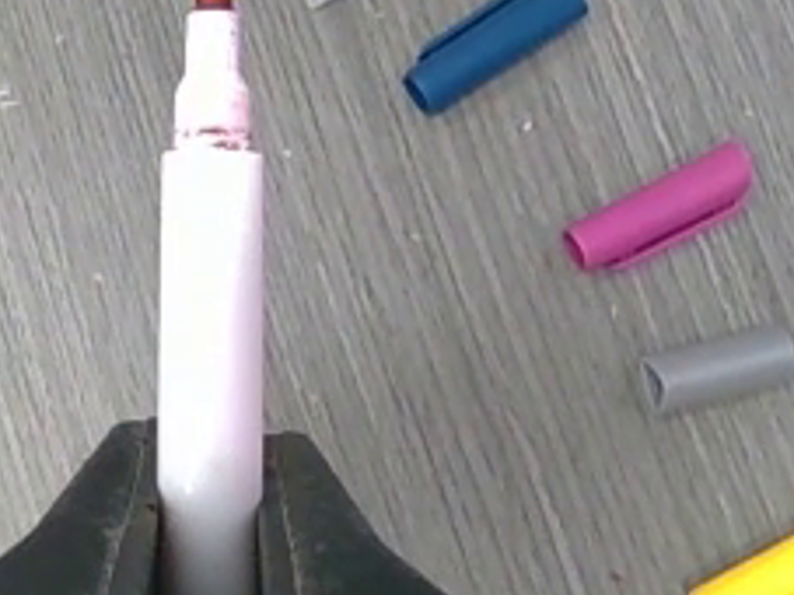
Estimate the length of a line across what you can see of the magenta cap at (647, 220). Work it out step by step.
True size ≈ 4.2 cm
Edges: (576, 258), (750, 168)
Size in pixels = √((750 − 576)² + (258 − 168)²) = 196 px
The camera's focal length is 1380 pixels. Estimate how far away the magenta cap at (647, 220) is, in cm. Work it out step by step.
Distance = focal length × true size ÷ size in pixels = 1380 × 4.2 ÷ 196 = 29.6 cm
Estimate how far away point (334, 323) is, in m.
0.295
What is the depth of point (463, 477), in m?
0.290
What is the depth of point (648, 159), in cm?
30.2
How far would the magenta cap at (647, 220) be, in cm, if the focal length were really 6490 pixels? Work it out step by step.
Distance = focal length × true size ÷ size in pixels = 6490 × 4.2 ÷ 196 = 139.1 cm
